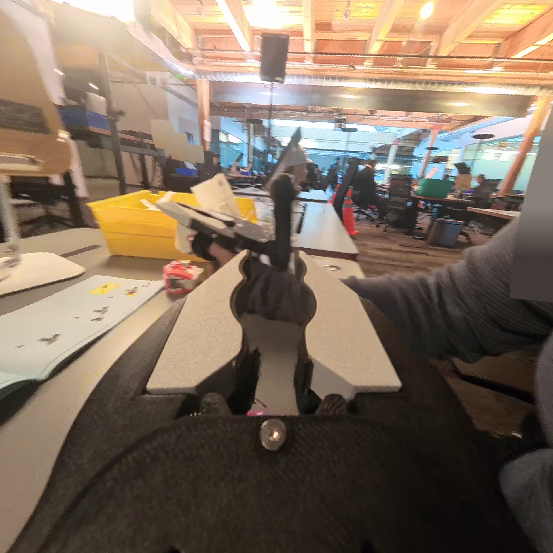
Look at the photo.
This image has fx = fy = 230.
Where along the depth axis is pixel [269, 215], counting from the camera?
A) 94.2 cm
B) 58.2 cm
A)
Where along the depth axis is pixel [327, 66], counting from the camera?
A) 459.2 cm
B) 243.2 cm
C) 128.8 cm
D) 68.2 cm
A)
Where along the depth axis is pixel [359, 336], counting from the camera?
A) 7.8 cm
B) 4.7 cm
A)
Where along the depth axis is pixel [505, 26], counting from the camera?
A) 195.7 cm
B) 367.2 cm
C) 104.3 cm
B)
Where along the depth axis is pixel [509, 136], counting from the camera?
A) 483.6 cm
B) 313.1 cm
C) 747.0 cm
A)
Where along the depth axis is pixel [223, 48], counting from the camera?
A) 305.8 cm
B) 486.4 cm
B)
